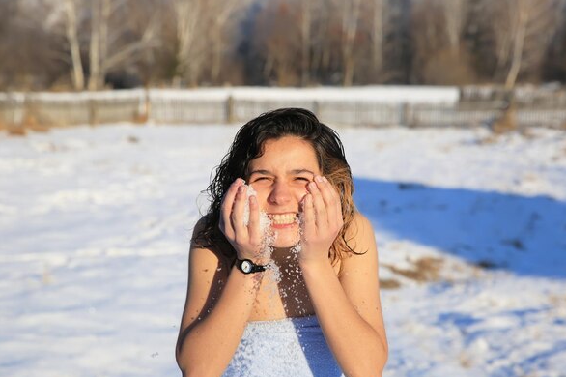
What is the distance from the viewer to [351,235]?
1.48m

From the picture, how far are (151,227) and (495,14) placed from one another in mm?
36714

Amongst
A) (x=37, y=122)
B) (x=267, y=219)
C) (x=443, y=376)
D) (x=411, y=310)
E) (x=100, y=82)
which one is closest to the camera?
(x=267, y=219)

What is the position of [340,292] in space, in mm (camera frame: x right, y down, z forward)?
(119, 215, 1284)

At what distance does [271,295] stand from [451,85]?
3597 centimetres

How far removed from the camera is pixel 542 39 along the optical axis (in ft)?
131

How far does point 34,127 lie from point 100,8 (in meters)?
12.0

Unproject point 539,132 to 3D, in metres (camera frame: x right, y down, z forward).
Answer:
(6.28, -1.36, 15.20)

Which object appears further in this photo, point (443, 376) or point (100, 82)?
point (100, 82)

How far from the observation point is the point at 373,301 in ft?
4.65

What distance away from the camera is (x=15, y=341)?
424cm

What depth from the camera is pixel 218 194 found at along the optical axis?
1597 mm

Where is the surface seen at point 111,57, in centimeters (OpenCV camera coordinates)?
(-820, -626, 2970)

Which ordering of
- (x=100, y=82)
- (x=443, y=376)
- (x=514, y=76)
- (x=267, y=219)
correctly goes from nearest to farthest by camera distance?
(x=267, y=219)
(x=443, y=376)
(x=100, y=82)
(x=514, y=76)

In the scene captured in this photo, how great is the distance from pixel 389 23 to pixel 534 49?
31.5ft

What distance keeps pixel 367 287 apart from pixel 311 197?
324mm

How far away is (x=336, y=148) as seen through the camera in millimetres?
1462

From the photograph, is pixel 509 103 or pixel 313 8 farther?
pixel 313 8

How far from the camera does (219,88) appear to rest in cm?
3106

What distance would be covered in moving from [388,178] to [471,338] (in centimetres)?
617

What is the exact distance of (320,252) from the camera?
4.08ft

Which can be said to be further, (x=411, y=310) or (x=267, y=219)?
(x=411, y=310)

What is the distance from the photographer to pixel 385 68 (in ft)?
132
